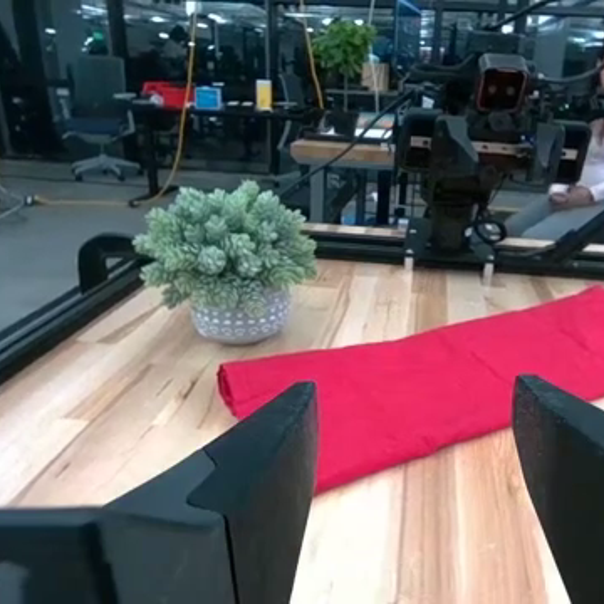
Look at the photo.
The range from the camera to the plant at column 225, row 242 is forty-five centimetres.
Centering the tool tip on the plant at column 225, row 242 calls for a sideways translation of twelve centimetres to the left.
